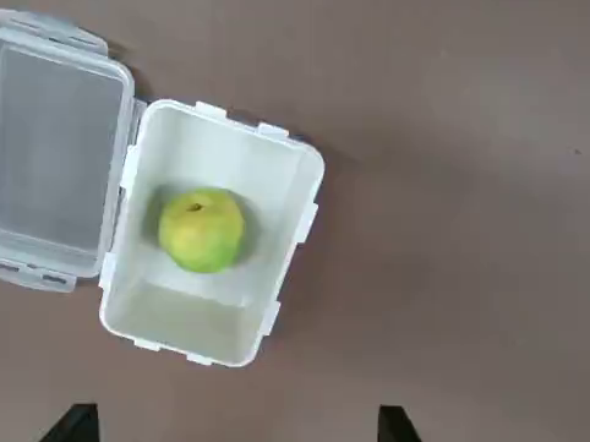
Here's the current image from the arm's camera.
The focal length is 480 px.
Q: find the forward offset of the white plastic box at (277, 192) from the fingertips along the gripper's axis
Measure in inches.
A: 13.6 in
Q: Estimate how far the white plastic box at (277, 192) sits to the left or right of the gripper tips. Measure in inches.
A: right: 0.5 in
Q: How far do you have to raise or lower the gripper, in its own frame, to point straight at the white plastic box at (277, 192) (inches)?
A: up: 3.0 in
